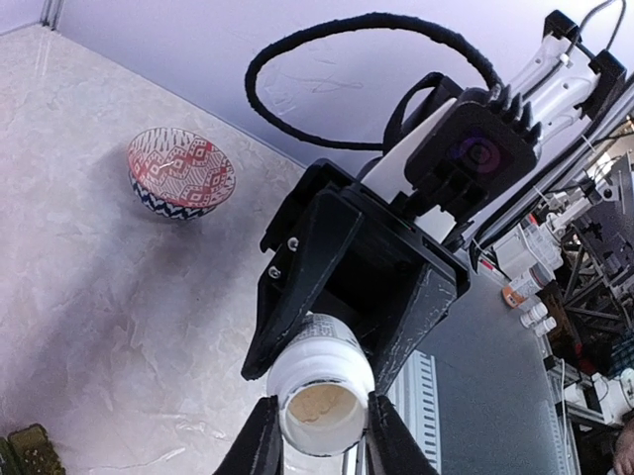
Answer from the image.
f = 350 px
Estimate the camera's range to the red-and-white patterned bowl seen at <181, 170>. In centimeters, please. 37.6 cm
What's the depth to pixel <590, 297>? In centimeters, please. 285.8 cm
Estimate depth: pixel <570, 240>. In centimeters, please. 346.4 cm
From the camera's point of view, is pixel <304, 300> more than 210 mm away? No
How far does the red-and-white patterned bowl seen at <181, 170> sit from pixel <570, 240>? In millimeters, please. 4440 mm
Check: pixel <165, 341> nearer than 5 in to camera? No
